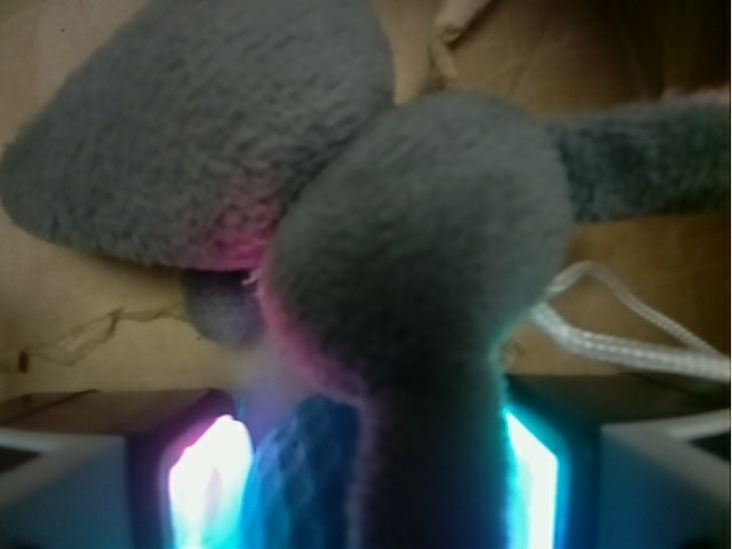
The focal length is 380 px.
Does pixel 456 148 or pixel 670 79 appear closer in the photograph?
pixel 456 148

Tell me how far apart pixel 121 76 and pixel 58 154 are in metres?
0.011

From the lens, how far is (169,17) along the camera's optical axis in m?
0.035

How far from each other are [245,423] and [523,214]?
5.5cm

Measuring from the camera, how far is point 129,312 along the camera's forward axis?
0.060 meters

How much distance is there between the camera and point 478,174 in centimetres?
3.3

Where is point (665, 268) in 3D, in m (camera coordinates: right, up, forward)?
(0.068, 0.003, 0.076)

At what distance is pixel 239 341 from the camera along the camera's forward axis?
0.205ft

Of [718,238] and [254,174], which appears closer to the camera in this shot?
[254,174]

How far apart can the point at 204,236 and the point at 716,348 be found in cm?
10.7

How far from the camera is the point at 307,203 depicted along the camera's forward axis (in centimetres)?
3.6

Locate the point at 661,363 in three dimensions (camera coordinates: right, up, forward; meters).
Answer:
(0.068, -0.018, 0.076)

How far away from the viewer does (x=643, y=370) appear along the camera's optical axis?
76 millimetres

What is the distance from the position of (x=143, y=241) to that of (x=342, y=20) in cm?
3.2

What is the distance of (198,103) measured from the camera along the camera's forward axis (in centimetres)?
3.5

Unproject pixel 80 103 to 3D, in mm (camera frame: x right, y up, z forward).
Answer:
(-28, 18, 37)

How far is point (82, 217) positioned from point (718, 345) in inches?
4.75

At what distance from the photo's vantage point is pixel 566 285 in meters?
0.074

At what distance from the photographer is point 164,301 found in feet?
0.201

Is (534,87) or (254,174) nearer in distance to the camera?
(254,174)
